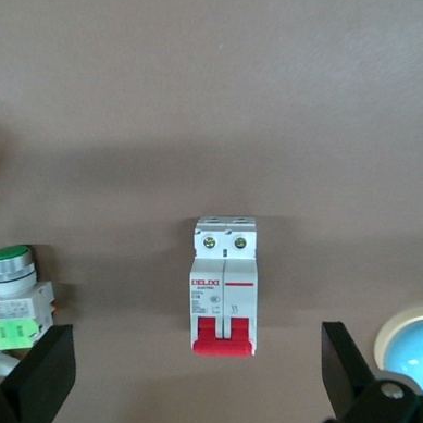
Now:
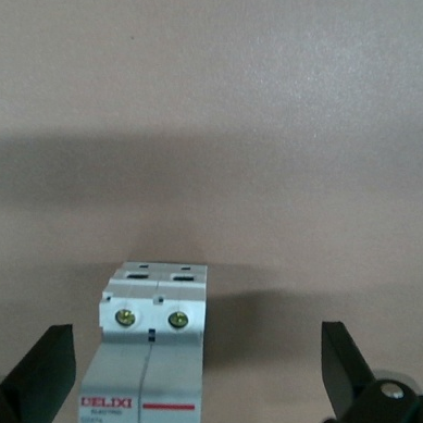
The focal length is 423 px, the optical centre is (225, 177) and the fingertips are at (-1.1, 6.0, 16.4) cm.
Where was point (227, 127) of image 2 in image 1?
[263, 127]
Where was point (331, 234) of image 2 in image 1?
[335, 194]
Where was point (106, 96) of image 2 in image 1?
[185, 111]
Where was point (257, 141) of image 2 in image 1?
[283, 135]
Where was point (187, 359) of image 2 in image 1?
[247, 262]
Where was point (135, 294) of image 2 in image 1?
[214, 229]
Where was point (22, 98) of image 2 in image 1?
[133, 115]
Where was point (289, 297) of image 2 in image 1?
[310, 236]
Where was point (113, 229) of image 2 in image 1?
[193, 196]
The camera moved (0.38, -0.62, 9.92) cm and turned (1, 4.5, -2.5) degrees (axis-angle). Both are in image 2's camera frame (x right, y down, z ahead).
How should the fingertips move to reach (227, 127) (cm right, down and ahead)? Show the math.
Match in image 1: (263, 127)
Lens distortion: small
Without the rotation = (263, 127) rotated by (-1, -4.5, 2.5) degrees = (232, 136)
Shift in y = 136 − 127 = 9 px, too small to triangulate
Estimated depth ≈ 17.6 cm
Right of the camera = (x − centre x) × depth / focal length = (227 − 225) × 17.6 / 423 = 0.1 cm
Down from the camera = (y − centre y) × depth / focal length = (127 − 177) × 17.6 / 423 = -2.1 cm
From the fingertips = (right, down, depth) − fingertips = (0.1, -2.1, 17.6) − (-1.1, 6.0, 16.4) = (1.2, -8.1, 1.2) cm
Between the fingers? no
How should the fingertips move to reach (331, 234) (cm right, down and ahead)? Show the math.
Match in image 1: (335, 194)
Lens distortion: small
Without the rotation = (335, 194) rotated by (-1, -4.5, 2.5) degrees = (299, 205)
Shift in x = 299 − 331 = -32 px
Pixels from centre = 299 − 225 = 74 px
Depth = (focal length × move right − pixels from centre × move ahead) / shift = (423 × 0.38 − 74 × 9.92) / (-32) = (160.74 − 734.08) / (-32) = -573.34 / (-32) = 17.9 cm
Right of the camera = (x − centre x) × depth / focal length = (331 − 225) × 17.9 / 423 = 4.5 cm
Down from the camera = (y − centre y) × depth / focal length = (234 − 177) × 17.9 / 423 = 2.4 cm
From the fingertips = (right, down, depth) − fingertips = (4.5, 2.4, 17.9) − (-1.1, 6.0, 16.4) = (5.6, -3.6, 1.5) cm
Between the fingers? no
